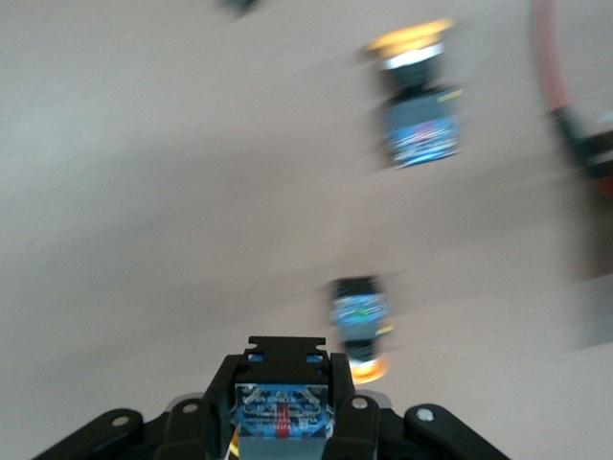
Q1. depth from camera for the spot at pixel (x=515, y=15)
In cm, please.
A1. 22.6 cm

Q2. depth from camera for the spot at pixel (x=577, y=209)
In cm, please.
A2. 27.4 cm

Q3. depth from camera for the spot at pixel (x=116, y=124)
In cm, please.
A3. 24.5 cm

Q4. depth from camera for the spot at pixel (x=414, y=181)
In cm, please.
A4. 26.5 cm

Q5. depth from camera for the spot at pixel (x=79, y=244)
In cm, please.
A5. 27.9 cm

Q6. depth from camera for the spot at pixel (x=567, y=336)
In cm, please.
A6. 32.0 cm

